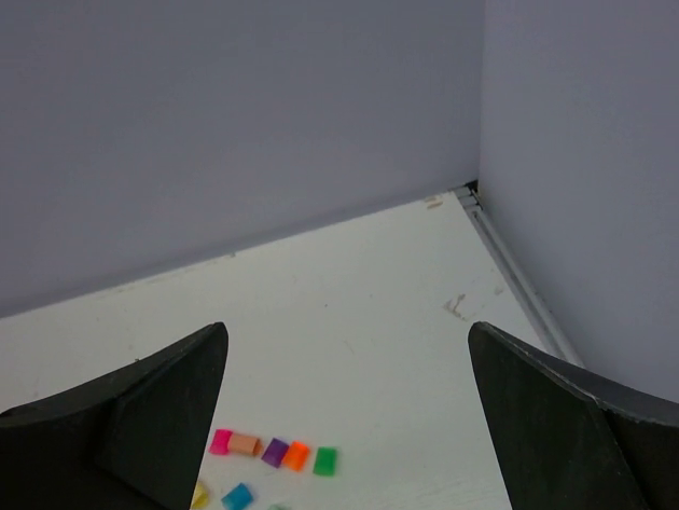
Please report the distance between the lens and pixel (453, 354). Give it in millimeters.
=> About 590 mm.
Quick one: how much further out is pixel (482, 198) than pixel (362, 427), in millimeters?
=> About 272 mm further away.
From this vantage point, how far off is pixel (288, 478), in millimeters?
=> Close to 524 mm.
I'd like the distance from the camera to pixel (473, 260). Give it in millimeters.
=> It's about 695 mm away.
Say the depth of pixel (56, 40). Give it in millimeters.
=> It's 555 mm away.
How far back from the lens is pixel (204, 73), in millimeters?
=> The camera is 612 mm from pixel (204, 73).
